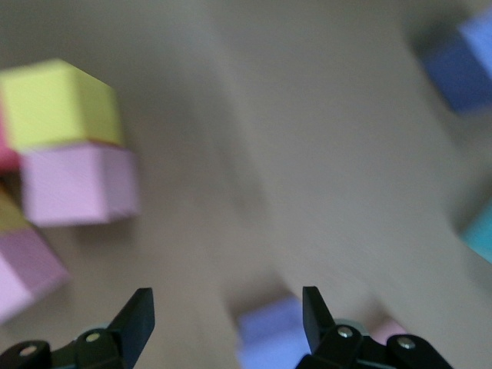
- Which way, left or right, should the view swing so the shot moves off the light blue block at (x=477, y=236) and onto the yellow block at (x=55, y=104)?
(A) left
(B) right
- A
- Once the picture is rotated 180 degrees, which would have the smaller top-origin y pixel value, the yellow block at (x=55, y=104) or the light blue block at (x=477, y=236)?
(A) the light blue block
(B) the yellow block
- A
- Going straight to the pink block at (x=82, y=184) from the light blue block at (x=477, y=236), does the wrist move toward the image's left or right side?
(A) left
(B) right
- A
- If a scanner read this picture from top to bottom, which of the pink block at (x=82, y=184) or the pink cube at (x=31, y=272) would get scanned first?
(A) the pink cube
(B) the pink block
- B
- If the photo were mistakenly rotated 180 degrees and then flipped top-to-bottom, which side of centre would the pink block at (x=82, y=184) be on, right or left?
(A) left
(B) right
- B
